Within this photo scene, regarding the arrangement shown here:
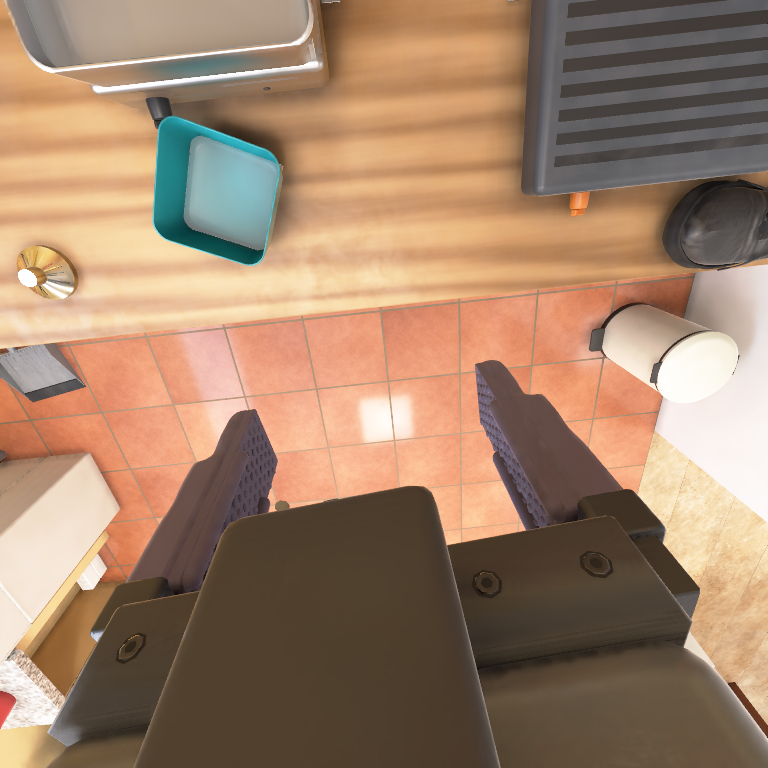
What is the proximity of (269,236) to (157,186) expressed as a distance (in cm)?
12.8

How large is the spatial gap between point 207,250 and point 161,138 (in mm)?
118

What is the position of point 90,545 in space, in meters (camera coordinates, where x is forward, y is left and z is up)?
(1.619, 1.244, -0.685)

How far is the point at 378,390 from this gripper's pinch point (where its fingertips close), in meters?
1.45

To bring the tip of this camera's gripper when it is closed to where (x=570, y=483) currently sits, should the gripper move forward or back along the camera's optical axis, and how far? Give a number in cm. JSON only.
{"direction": "back", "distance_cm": 6.9}

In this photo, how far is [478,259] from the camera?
549 millimetres

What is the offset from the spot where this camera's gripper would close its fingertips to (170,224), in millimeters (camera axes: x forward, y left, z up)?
(316, 259, 210)

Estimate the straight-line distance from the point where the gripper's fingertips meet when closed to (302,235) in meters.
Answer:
0.44

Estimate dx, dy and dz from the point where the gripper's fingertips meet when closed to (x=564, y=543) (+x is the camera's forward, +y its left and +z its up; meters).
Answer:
(-0.092, -0.036, -0.015)

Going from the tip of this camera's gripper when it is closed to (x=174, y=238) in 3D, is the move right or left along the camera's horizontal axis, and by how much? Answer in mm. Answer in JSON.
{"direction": "left", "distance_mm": 249}

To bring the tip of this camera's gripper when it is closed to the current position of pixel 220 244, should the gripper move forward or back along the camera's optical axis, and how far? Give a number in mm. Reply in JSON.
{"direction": "forward", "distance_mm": 339}

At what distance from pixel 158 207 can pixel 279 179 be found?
14.5cm

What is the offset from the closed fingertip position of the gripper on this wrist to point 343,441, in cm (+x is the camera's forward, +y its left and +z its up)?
(155.5, 17.6, -24.5)

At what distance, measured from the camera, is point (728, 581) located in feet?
7.53

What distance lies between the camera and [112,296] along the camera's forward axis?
54.9cm

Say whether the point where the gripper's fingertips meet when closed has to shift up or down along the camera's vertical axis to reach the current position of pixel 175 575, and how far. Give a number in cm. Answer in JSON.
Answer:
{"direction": "down", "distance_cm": 3.2}

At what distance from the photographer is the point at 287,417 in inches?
64.73

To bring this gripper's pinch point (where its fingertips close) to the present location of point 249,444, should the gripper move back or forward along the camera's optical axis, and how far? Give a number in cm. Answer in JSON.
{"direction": "back", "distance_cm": 1.9}

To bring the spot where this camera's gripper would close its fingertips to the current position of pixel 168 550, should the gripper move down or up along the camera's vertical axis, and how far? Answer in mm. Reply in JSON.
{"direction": "down", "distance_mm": 29}

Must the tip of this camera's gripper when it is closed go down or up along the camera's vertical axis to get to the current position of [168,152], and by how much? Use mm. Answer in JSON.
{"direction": "up", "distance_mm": 274}
